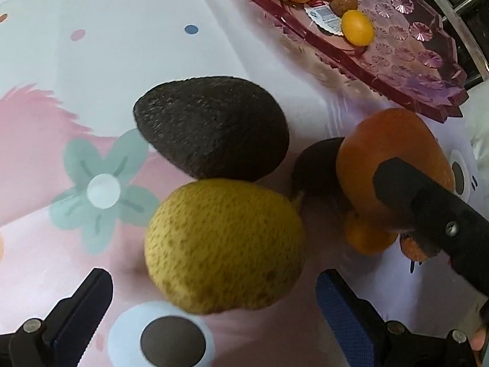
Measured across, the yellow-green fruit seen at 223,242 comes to 6.7cm.
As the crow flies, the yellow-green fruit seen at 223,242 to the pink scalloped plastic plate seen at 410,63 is 25.6cm.
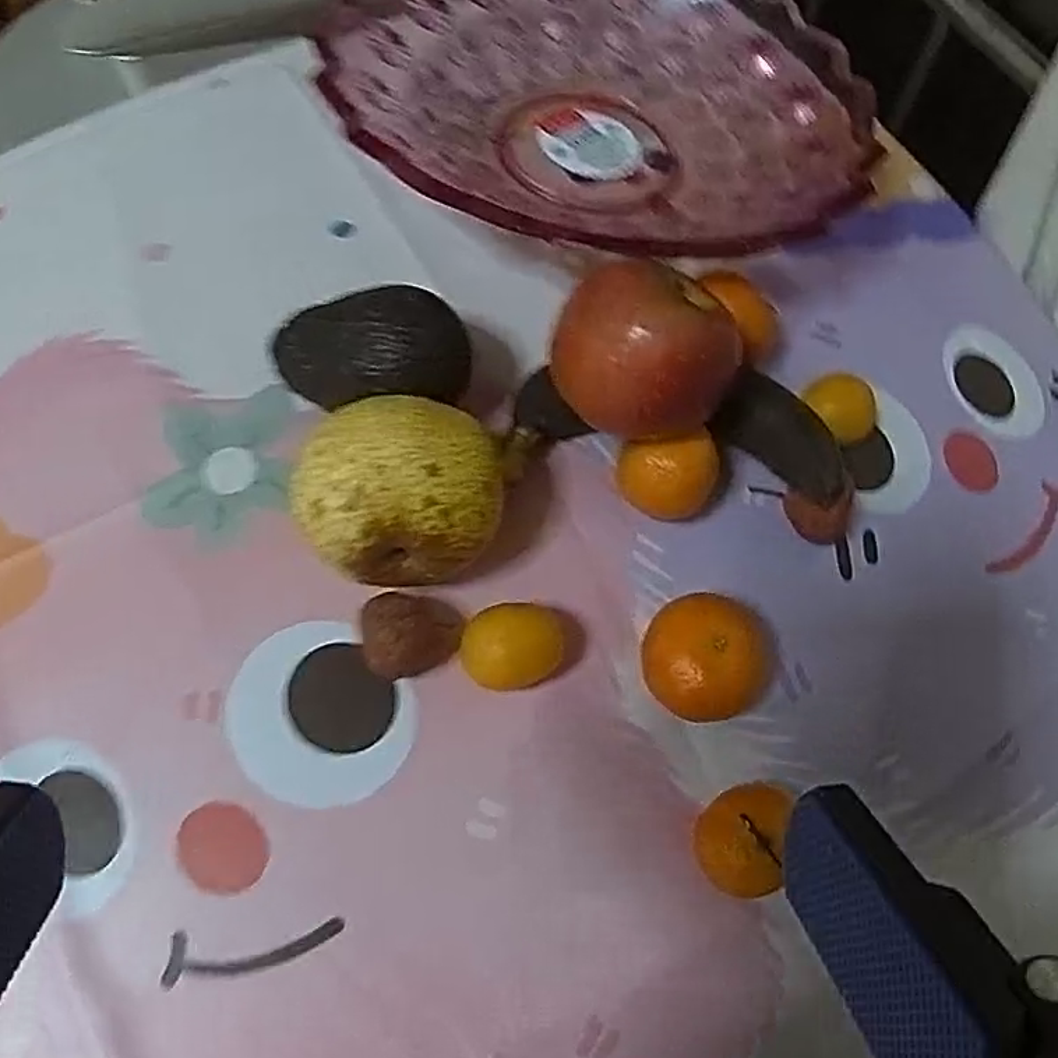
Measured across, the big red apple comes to 6.2cm.
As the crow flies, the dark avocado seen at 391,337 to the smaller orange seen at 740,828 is 21.1cm.
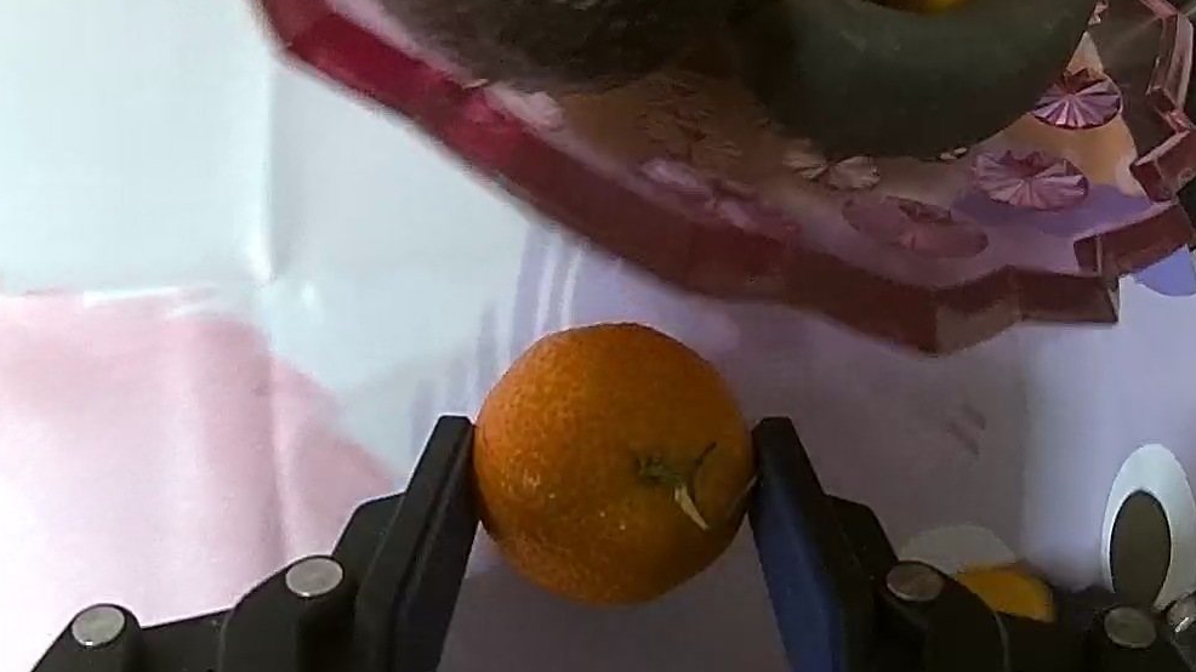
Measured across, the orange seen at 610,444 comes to 4.1cm.
